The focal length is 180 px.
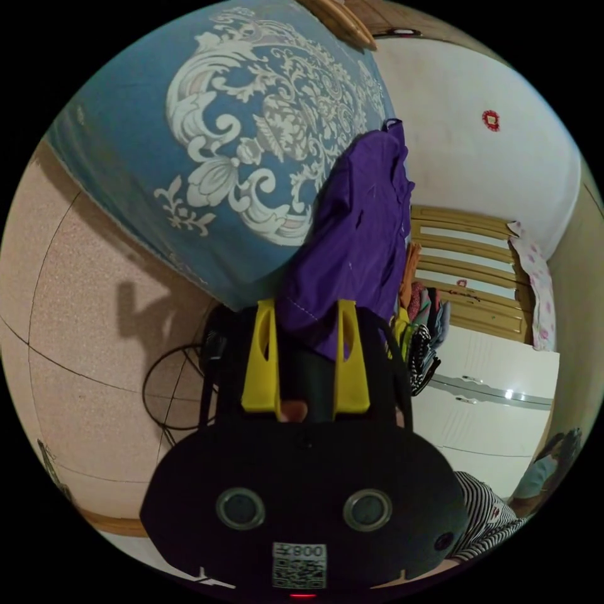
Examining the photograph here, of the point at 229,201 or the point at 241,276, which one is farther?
the point at 241,276

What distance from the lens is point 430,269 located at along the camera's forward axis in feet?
7.503

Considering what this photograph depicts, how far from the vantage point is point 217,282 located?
0.289 m

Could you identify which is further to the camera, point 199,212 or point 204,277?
point 204,277

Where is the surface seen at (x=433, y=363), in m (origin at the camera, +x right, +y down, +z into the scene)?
(1.297, 0.552, 1.447)

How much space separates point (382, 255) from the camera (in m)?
0.540

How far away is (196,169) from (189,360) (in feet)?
3.193

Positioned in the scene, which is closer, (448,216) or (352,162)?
(352,162)

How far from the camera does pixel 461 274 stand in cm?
198.6

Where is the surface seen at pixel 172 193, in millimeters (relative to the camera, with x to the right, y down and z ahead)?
(-122, -107, 116)

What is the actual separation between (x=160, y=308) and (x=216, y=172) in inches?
31.70

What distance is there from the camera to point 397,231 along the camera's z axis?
65.4 cm

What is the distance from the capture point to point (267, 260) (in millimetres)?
206

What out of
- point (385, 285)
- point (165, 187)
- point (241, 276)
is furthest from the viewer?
point (385, 285)

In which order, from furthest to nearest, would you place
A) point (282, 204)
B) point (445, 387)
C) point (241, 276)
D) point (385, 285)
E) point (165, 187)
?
point (445, 387)
point (385, 285)
point (241, 276)
point (282, 204)
point (165, 187)

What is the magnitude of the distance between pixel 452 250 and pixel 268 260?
10.664 ft

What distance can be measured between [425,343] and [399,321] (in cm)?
22.7

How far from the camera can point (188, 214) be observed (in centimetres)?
14.1

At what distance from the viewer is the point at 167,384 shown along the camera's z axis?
0.730m

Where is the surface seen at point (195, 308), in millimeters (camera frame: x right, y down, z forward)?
(-552, 2, 808)

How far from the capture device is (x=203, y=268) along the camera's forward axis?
0.252 m

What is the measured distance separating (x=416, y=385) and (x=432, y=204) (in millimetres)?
3454

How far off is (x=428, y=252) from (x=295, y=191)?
3.099 m
